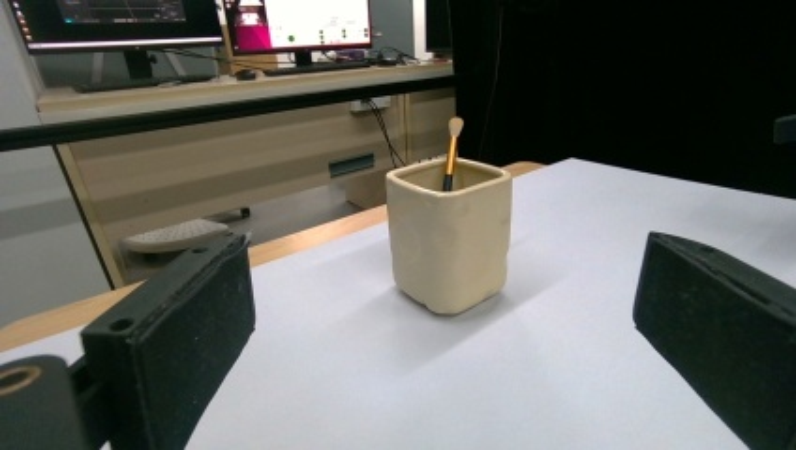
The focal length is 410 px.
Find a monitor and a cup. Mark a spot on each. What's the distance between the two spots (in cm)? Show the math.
Monitor: at (299, 27), depth ~ 168.7 cm
Cup: at (449, 227), depth ~ 28.9 cm
Difference in the image plane ~ 93.7 cm
Depth difference = 168.7 - 28.9 = 139.8 cm
Total distance = sqrt(difference in the image plane**2 + depth difference**2) = sqrt(93.7**2 + 139.8**2) = 168.3 cm
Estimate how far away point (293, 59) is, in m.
1.822
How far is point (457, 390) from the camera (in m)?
0.259
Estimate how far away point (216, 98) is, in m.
1.252
